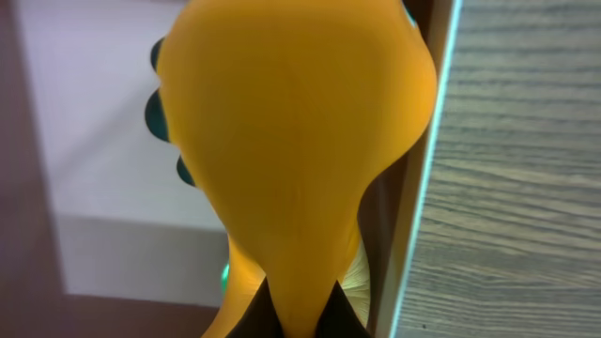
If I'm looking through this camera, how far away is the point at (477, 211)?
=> I'd estimate 18.4 cm.
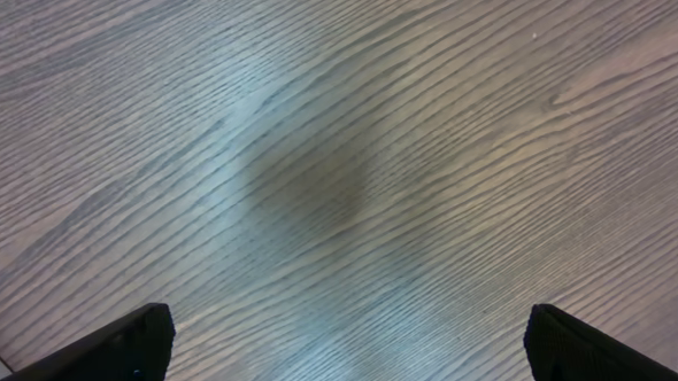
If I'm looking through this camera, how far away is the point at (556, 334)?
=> I'd estimate 8.0 cm.
